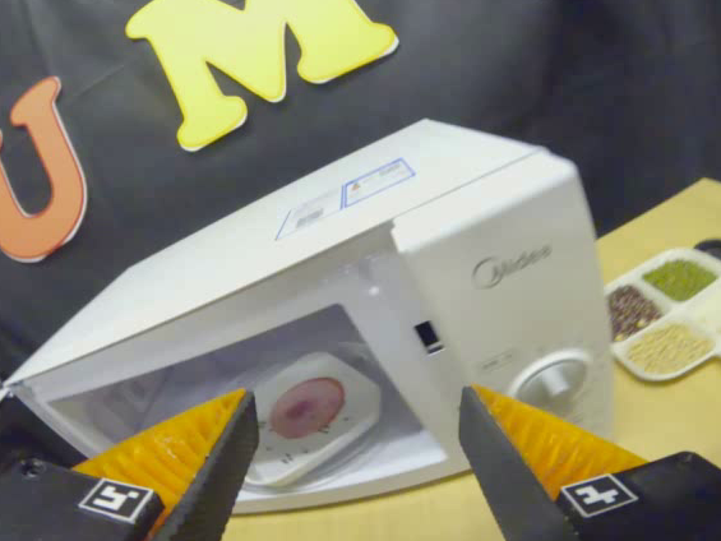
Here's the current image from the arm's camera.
Prompt: Work out how far point (163,350) is from the plate seen at (314,414). Measure in metres. Format: JSON
Response: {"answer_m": 0.189}

Prompt: What is the distance between the microwave seen at (491,241) and point (73,364), measured point to point in metres? Format: JSON
Response: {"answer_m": 0.272}

Prompt: distance camera the plate seen at (314,414)
Measure in metres. Format: JSON
Response: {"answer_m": 0.357}

Prompt: Let me know the depth of point (563,37). Measure in metres. Format: JSON
Response: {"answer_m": 0.437}

Prompt: camera to point (217,82) longer than camera to the microwave seen at (491,241)? Format: JSON
Response: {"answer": true}

Prompt: Which is nearer to the camera, would you say: point (84,437) or point (433,370)? Format: JSON
Response: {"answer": "point (433,370)"}

Prompt: Quick one: depth of point (545,84) in metres? Format: JSON
Response: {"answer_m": 0.470}

Prompt: I'd like the distance from the camera to point (163,350). Measure in metres. Format: JSON
Response: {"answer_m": 0.213}

